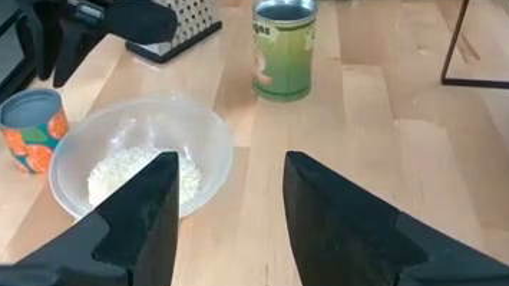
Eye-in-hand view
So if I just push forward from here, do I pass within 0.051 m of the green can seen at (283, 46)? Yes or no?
No.
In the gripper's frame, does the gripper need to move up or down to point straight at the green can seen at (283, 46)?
Down.
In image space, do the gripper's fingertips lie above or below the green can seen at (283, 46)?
Below.
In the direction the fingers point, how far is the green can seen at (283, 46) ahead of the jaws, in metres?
0.364 m.
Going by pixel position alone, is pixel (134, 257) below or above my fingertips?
Below.
